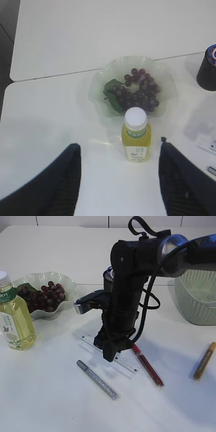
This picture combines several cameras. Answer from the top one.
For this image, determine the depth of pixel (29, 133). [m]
0.633 meters
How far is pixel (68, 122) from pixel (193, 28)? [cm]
52.6 centimeters
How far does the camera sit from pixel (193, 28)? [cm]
74.5 centimeters
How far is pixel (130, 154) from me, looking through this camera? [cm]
49.7 centimeters
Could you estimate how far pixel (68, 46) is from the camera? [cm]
78.1 centimeters
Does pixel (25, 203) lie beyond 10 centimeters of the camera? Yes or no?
no
